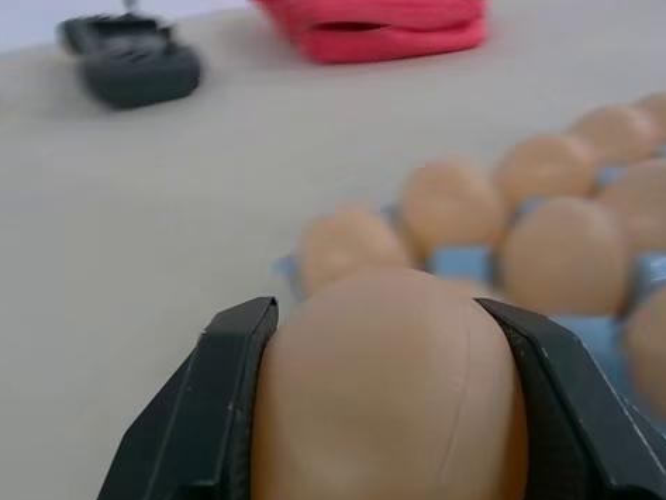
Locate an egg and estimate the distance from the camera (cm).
386,434, 6.5 centimeters
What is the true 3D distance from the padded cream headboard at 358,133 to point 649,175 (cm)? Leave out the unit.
Not visible
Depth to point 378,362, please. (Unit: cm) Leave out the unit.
7.0
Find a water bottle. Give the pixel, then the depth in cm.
No water bottle in this image
